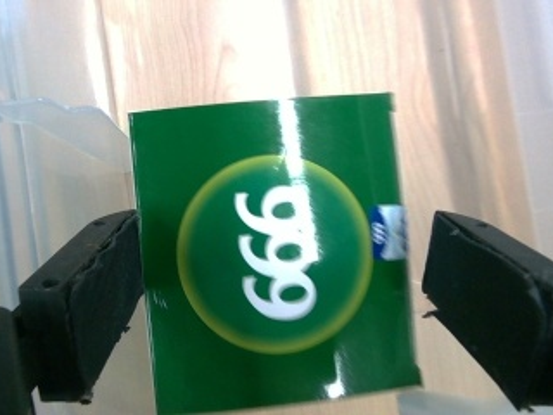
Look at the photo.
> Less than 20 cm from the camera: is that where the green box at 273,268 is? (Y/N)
Y
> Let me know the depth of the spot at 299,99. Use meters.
0.11 m
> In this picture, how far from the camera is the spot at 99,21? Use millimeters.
179 mm
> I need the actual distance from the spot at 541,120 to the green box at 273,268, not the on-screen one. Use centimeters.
19 cm
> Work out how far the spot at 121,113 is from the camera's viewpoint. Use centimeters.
18 cm
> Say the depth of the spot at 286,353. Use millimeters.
104 mm
